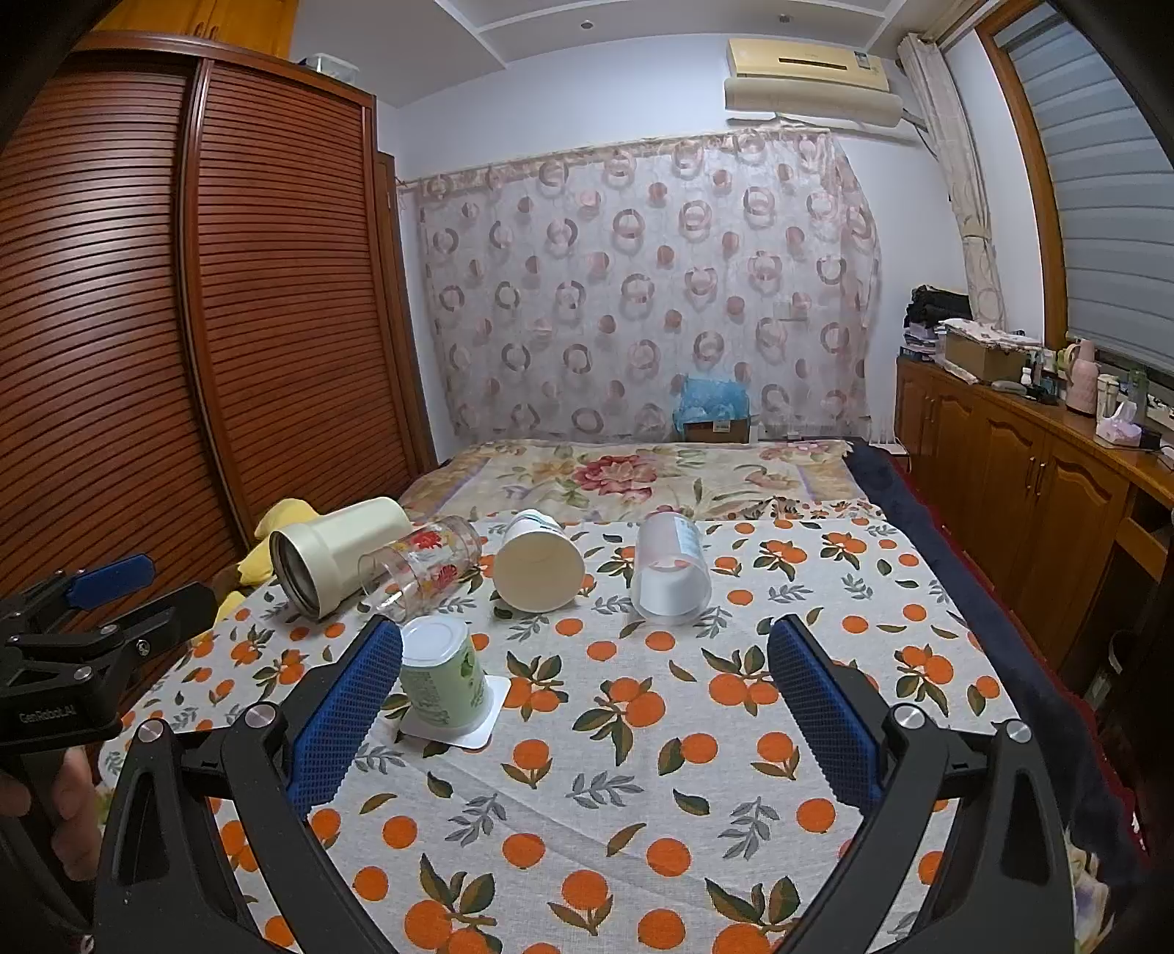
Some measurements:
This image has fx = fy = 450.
The paper cup @ (540, 568) measures 70 mm across.
For the frosted plastic cup @ (670, 581) versus the orange-print cloth @ (646, 800), the deeper object is the frosted plastic cup.
